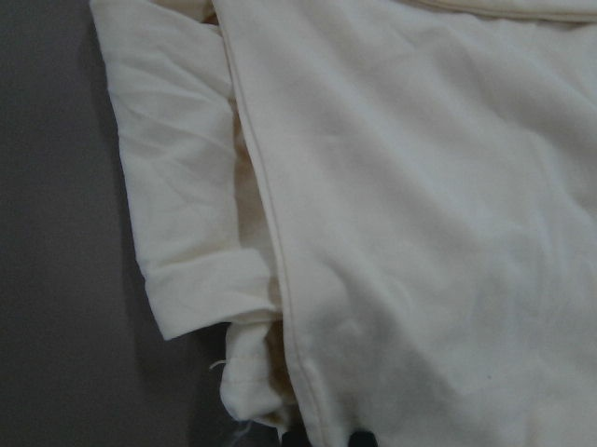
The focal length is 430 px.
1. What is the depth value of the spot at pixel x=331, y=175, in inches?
6.0
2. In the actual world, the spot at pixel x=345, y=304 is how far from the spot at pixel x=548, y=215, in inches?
3.6
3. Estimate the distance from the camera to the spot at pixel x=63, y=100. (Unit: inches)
6.5
